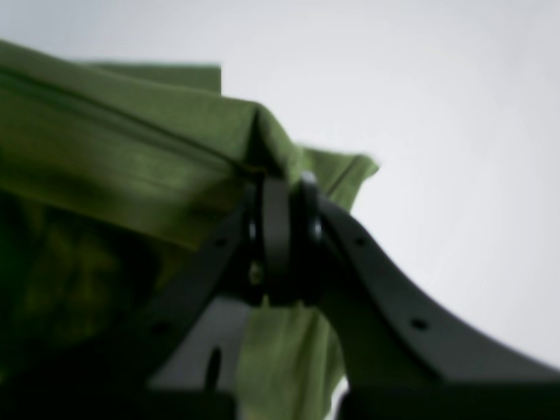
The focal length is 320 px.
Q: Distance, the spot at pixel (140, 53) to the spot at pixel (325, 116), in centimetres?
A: 12.7
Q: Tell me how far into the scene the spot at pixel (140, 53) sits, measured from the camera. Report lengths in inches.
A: 8.1
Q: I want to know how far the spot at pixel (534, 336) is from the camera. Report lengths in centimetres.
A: 23.2
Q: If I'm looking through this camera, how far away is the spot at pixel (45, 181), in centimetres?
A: 13.8
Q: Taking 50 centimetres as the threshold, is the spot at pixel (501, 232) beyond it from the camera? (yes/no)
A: No
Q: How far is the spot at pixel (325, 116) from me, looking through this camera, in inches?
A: 8.9
